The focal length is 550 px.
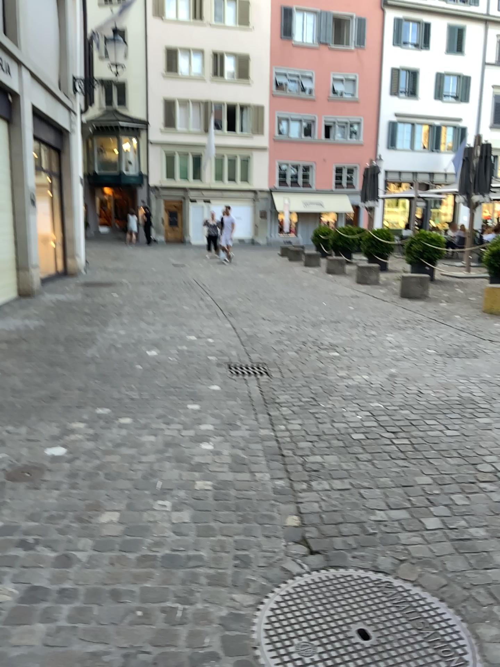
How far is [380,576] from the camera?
211cm

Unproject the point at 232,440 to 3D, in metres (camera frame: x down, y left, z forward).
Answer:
(0.71, 0.11, 3.42)

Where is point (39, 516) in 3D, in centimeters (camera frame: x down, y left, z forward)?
(84, 93, 244)

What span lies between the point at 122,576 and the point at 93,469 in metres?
0.95

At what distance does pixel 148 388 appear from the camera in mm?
4355

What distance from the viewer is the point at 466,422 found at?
12.1ft

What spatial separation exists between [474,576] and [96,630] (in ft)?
4.51

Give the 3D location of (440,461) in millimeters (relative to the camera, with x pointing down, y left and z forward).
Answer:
(754, -1067, 3080)

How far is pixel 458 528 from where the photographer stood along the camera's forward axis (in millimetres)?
2387

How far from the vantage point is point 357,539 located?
2.34 m

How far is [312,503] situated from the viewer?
2658 mm

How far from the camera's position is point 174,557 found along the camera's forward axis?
2.18 metres

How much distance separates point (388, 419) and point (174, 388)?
5.48ft

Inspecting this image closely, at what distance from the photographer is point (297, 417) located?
12.6ft

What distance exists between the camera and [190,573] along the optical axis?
2.09 meters

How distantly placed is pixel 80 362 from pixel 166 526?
2.79m

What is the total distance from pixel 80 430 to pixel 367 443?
178cm

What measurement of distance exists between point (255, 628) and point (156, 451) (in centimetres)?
151
